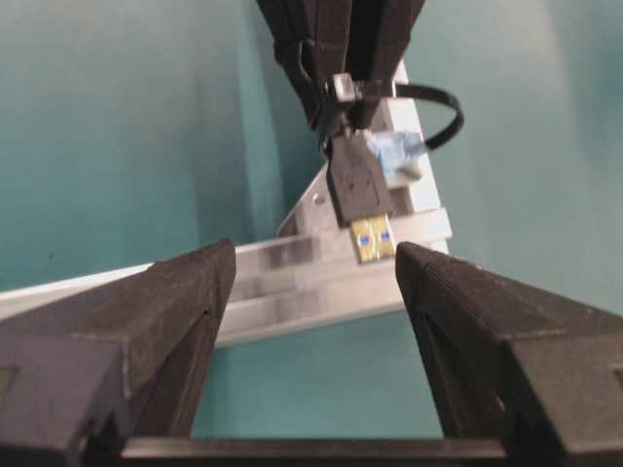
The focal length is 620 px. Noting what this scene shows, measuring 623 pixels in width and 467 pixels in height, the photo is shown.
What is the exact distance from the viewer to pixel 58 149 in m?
0.25

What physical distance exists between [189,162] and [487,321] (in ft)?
0.56

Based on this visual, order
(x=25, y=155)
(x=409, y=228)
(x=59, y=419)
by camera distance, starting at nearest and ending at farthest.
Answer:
(x=59, y=419), (x=409, y=228), (x=25, y=155)

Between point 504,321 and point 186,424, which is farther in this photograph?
point 186,424

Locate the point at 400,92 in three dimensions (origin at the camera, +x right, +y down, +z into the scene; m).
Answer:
(0.027, -0.037, 0.168)

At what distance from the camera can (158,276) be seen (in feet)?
0.40

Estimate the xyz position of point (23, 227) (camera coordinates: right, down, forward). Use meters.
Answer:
(-0.108, -0.001, 0.241)

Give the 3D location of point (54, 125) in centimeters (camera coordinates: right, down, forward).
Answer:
(-10.0, -4.2, 25.2)

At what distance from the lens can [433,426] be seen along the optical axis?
233mm

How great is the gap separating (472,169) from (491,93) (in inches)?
1.45

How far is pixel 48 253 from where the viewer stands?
239mm

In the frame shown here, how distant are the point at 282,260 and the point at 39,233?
99 millimetres

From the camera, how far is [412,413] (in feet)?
0.77

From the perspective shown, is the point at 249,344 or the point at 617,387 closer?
the point at 617,387

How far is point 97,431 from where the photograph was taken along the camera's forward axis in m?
0.08

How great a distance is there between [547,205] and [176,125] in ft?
0.52

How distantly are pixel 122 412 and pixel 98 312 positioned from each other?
0.059 ft

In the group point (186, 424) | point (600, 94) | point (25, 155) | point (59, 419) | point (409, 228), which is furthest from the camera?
point (600, 94)

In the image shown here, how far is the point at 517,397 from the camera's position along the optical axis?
98 mm

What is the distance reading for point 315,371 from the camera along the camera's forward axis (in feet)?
0.77

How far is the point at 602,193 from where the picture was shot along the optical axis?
261 millimetres

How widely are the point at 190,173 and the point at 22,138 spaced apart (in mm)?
69
